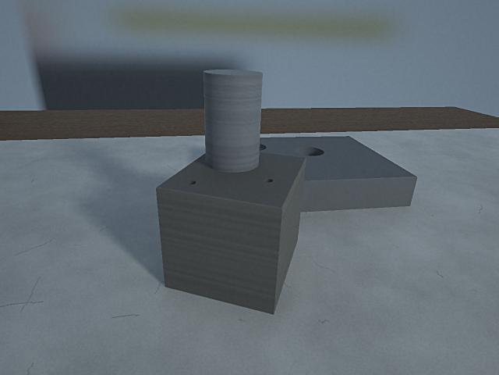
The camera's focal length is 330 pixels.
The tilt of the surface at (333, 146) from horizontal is 0°.
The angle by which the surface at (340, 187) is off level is 90°.
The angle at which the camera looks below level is 24°.
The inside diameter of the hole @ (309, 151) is 2.6 cm.
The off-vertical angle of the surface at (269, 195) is 90°.
